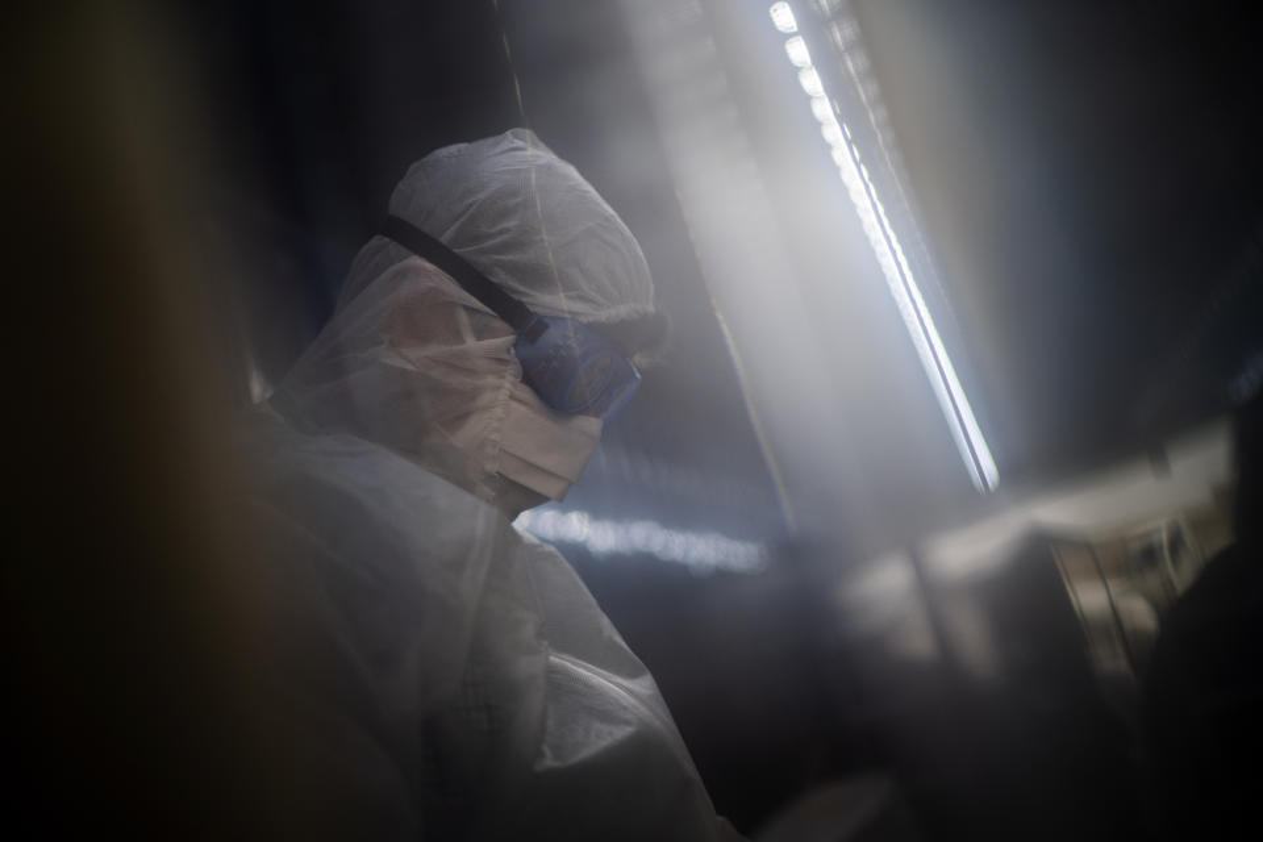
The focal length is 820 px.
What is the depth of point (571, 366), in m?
0.66
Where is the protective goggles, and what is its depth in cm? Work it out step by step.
Position in the image: (540, 340)
Opposite edges: (387, 219), (624, 405)
Apparent size = sqrt((624 - 387)^2 + (405 - 219)^2) = 301 px
Actual size ≈ 24.4 cm
Depth = focal length * actual size / apparent size = 820 * 24.4 / 301 = 66.5 cm
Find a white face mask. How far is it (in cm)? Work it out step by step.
Position in the image: (544, 444)
Opposite edges: (508, 401), (576, 482)
Apparent size = sqrt((576 - 508)^2 + (482 - 401)^2) = 106 px
Actual size ≈ 8.4 cm
Depth = focal length * actual size / apparent size = 820 * 8.4 / 106 = 65.0 cm
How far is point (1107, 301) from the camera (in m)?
0.50
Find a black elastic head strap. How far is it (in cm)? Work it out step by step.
Position in the image: (466, 276)
Opposite edges: (386, 217), (541, 333)
Apparent size = sqrt((541 - 386)^2 + (333 - 217)^2) = 194 px
Actual size ≈ 15.8 cm
Depth = focal length * actual size / apparent size = 820 * 15.8 / 194 = 66.8 cm
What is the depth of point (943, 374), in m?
0.55
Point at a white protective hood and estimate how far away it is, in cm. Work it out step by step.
Position in the image: (520, 229)
Opposite edges: (396, 187), (651, 282)
Apparent size = sqrt((651 - 396)^2 + (282 - 187)^2) = 272 px
Actual size ≈ 23.4 cm
Depth = focal length * actual size / apparent size = 820 * 23.4 / 272 = 70.5 cm
